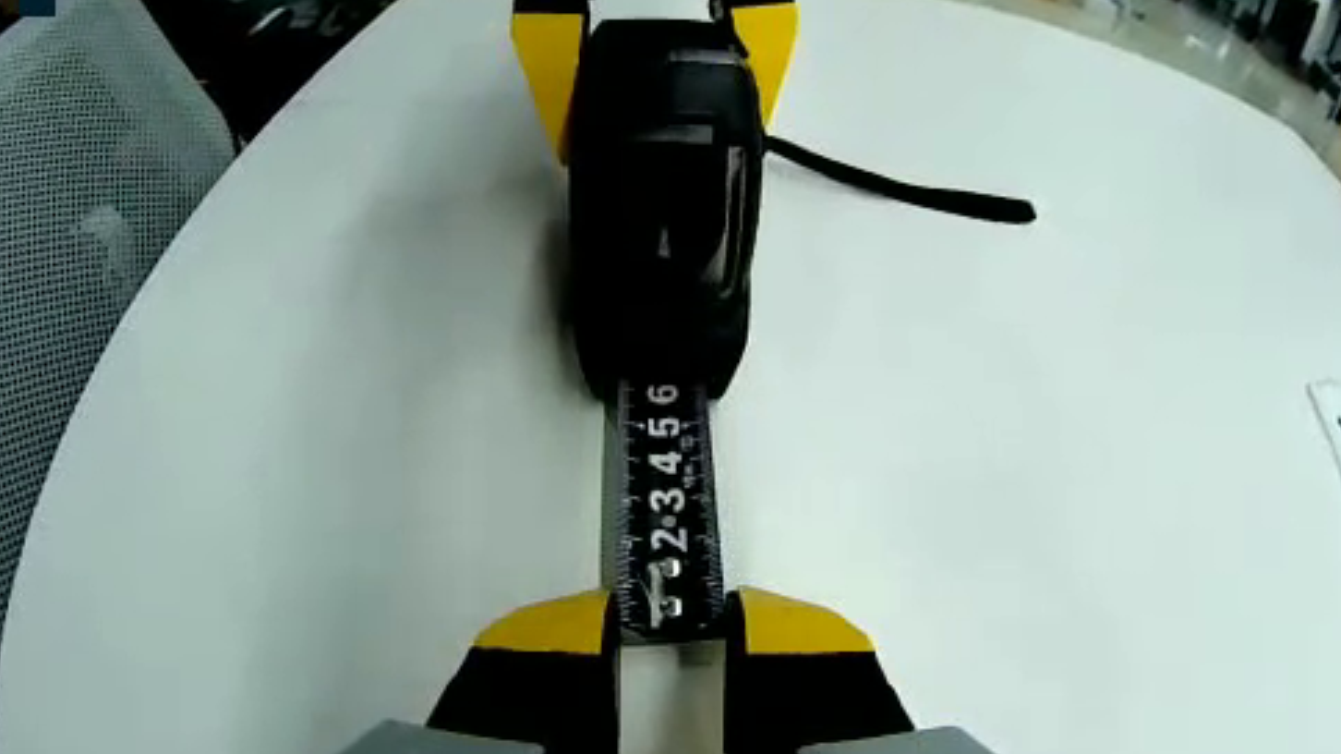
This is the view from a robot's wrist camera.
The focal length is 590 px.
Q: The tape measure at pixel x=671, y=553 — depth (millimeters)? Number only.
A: 122
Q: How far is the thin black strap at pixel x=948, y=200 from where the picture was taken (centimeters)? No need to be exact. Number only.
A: 23
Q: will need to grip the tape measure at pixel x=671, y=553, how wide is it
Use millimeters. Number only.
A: 23
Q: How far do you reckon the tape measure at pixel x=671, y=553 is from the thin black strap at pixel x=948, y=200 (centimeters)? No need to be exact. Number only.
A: 19
